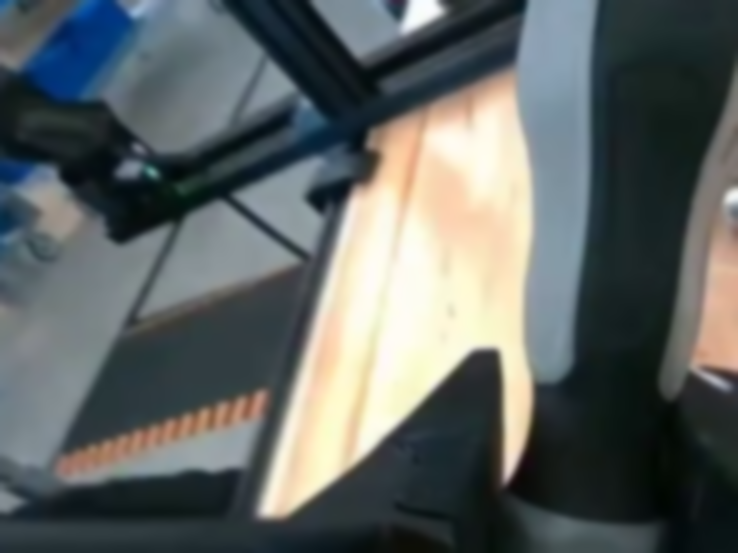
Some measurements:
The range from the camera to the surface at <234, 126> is 61.9 centimeters.
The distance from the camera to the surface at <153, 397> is 209.3 centimeters.
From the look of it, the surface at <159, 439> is 192.7 centimeters from the camera.
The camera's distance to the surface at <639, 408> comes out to 7.6 centimeters.
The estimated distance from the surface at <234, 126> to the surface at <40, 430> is 205.1 centimeters.
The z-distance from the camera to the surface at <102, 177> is 61.9 centimeters.
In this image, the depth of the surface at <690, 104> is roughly 7.0 centimeters.
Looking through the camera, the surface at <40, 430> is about 238.4 centimeters away.
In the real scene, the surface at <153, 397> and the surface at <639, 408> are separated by 212.8 centimeters, point to point.
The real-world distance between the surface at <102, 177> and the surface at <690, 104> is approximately 60.5 centimeters.
